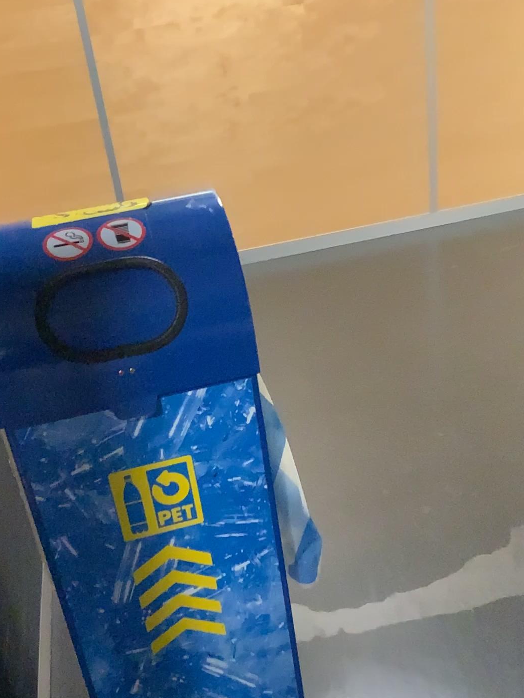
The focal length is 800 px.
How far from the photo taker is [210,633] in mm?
1346

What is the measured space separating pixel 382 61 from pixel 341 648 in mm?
3081

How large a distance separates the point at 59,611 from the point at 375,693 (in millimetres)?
681

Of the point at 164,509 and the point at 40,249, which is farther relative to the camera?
the point at 164,509

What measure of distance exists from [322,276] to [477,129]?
3.90 feet

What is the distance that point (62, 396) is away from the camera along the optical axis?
43.7 inches

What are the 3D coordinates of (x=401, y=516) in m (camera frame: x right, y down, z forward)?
(0.38, 0.46, 2.17)

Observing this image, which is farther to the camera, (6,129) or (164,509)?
(6,129)

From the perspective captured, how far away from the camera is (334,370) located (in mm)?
2996

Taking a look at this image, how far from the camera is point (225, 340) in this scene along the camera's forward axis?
1.13 m

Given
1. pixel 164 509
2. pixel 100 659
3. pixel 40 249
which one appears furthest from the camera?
pixel 100 659

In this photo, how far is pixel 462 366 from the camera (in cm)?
291

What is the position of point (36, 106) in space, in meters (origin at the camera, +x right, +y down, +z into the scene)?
(-1.04, -1.12, 3.73)

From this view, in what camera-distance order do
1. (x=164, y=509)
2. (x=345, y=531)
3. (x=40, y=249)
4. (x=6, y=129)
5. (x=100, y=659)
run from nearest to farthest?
(x=40, y=249)
(x=164, y=509)
(x=100, y=659)
(x=345, y=531)
(x=6, y=129)

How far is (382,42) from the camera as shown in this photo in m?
3.97

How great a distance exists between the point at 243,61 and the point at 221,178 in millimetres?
555

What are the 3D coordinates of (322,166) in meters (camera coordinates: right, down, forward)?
(0.31, -0.93, 4.15)

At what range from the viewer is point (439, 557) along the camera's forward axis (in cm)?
200

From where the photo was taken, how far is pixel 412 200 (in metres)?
4.32

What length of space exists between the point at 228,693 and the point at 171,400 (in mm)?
603

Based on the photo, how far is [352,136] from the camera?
4.12 m

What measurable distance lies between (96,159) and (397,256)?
5.09 ft

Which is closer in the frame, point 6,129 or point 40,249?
point 40,249
